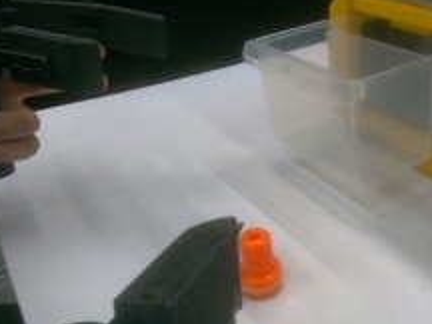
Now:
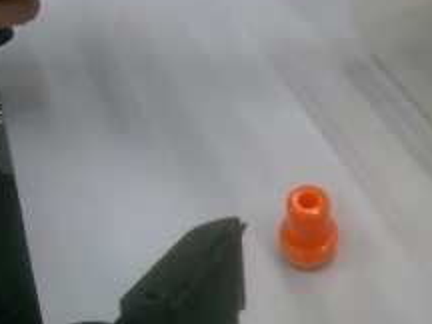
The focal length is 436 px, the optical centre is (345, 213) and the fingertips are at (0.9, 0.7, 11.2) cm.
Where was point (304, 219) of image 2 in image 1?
[254, 250]
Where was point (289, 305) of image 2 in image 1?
out of view
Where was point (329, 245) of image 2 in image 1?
[276, 275]
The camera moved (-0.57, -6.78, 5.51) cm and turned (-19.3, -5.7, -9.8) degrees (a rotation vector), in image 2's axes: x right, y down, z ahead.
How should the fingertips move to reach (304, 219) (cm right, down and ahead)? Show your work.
In image 1: (254, 250)
Lens distortion: small
Without the rotation = (254, 250) rotated by (19.3, 5.7, 9.8) degrees = (304, 89)
Parallax in y = 89 - 219 = -130 px
Pixels from centre = 89 - 213 = -124 px
Depth = (focal length * move down - pixels from centre * move ahead) / parallax = (436 * (-6.78) - (-124) * 5.51) / (-130) = (-2956.08 - (-683.24)) / (-130) = -2272.84 / (-130) = 17.5 cm
Right of the camera = (x - centre x) * depth / focal length = (304 - 345) * 17.5 / 436 = -1.6 cm
Down from the camera = (y - centre y) * depth / focal length = (219 - 213) * 17.5 / 436 = 0.2 cm
Offset = (right, down, depth) - fingertips = (-1.6, 0.2, 17.5) - (0.9, 0.7, 11.2) = (-2.5, -0.5, 6.3) cm
Between the fingers? no
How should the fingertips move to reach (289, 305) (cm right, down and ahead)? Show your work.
In image 1: out of view, so can't triangulate
Estimated depth ≈ 18.9 cm
Right of the camera = (x - centre x) * depth / focal length = (289 - 345) * 18.9 / 436 = -2.4 cm
Down from the camera = (y - centre y) * depth / focal length = (305 - 213) * 18.9 / 436 = 4.0 cm
Offset = (right, down, depth) - fingertips = (-2.4, 4.0, 18.9) - (0.9, 0.7, 11.2) = (-3.3, 3.3, 7.7) cm
Between the fingers? no
